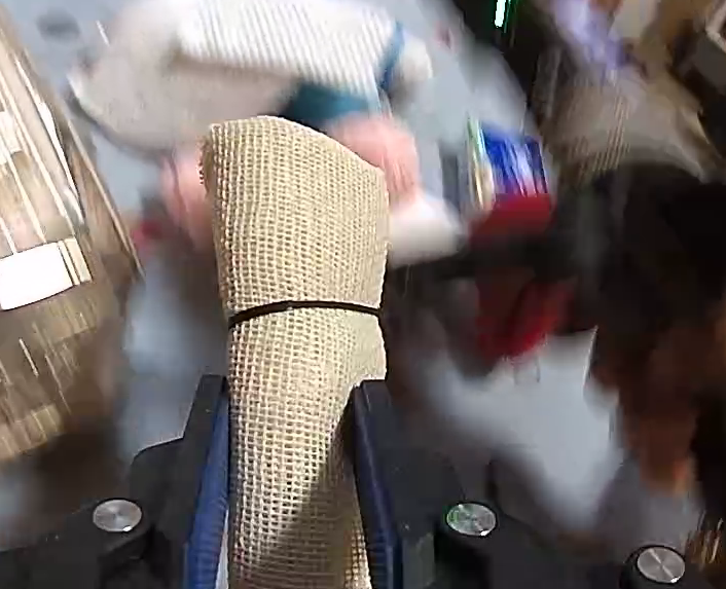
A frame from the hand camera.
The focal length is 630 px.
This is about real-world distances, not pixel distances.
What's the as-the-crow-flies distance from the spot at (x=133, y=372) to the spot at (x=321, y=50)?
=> 6.6 in.
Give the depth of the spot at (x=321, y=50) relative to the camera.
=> 11.0 in.
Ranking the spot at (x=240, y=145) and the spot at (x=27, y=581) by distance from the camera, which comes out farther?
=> The spot at (x=240, y=145).
